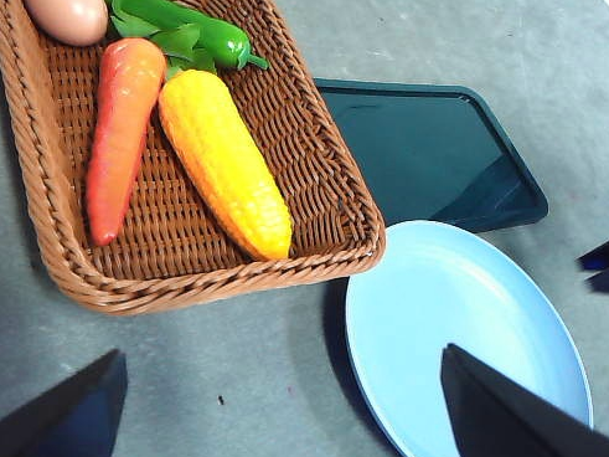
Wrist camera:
Prompt: Checking: how far is the spot at (82, 445) from the spot at (283, 27)?
a) 37cm b) 20cm
Response: a) 37cm

Prompt: The spot at (248, 66) is how far from the camera?
a) 43cm b) 63cm
Response: a) 43cm

Prompt: depth from camera for the spot at (186, 343)
a) 32cm b) 47cm
Response: a) 32cm

Prompt: If you measured straight from the spot at (81, 353) to the spot at (186, 343) with a ruler, what would you get?
a) 11cm b) 3cm c) 1cm d) 6cm
Response: d) 6cm

Prompt: The spot at (321, 109) and the spot at (248, 66): distance?
a) 16cm b) 8cm
Response: b) 8cm

Prompt: which is deeper the spot at (212, 11) or the spot at (82, 445)
a) the spot at (212, 11) b) the spot at (82, 445)
Response: a) the spot at (212, 11)

Prompt: Which one is deeper in the image, the spot at (81, 353) or the spot at (321, 109)?
a) the spot at (321, 109) b) the spot at (81, 353)
Response: a) the spot at (321, 109)

